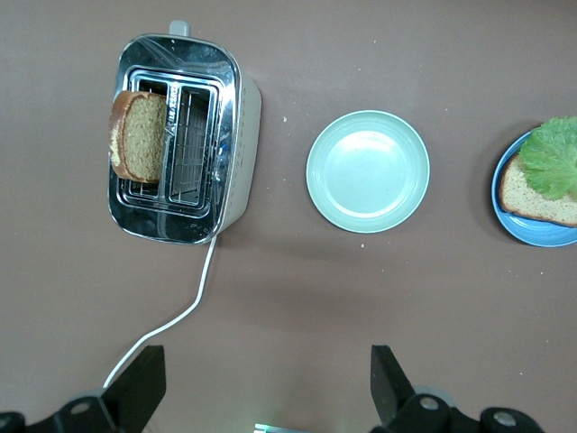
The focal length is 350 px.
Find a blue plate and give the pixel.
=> (541, 235)
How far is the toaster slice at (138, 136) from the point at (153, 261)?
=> 0.305 metres
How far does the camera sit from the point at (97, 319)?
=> 0.669 metres
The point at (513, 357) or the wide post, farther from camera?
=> can't see any wide post
